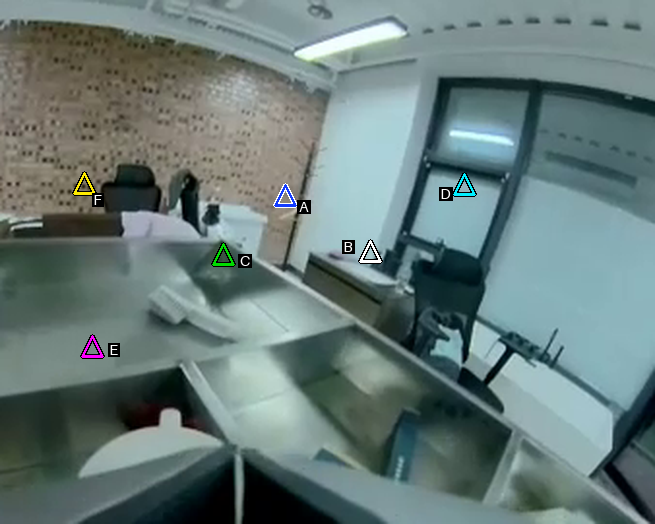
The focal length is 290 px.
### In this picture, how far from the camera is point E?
0.27 metres.

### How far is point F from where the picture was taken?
2.31 metres.

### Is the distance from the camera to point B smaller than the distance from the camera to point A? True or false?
True.

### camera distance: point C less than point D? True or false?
True.

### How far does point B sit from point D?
1.07 metres.

